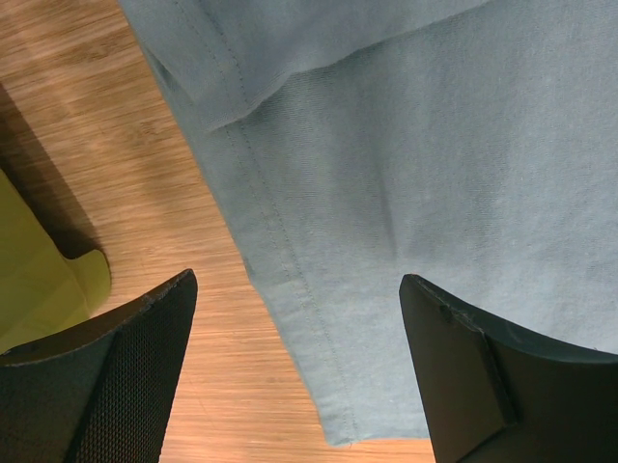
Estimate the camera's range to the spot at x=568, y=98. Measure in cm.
Close to 12.2 cm.
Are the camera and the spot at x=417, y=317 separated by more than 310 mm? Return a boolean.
false
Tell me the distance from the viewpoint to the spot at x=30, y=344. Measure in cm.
Roughly 8.0 cm from the viewpoint.
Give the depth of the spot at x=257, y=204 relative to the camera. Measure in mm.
The spot at x=257, y=204 sits about 167 mm away.
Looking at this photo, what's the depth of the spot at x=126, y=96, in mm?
I'd estimate 151 mm.
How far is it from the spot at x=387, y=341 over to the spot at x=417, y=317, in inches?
roughly 3.0 in
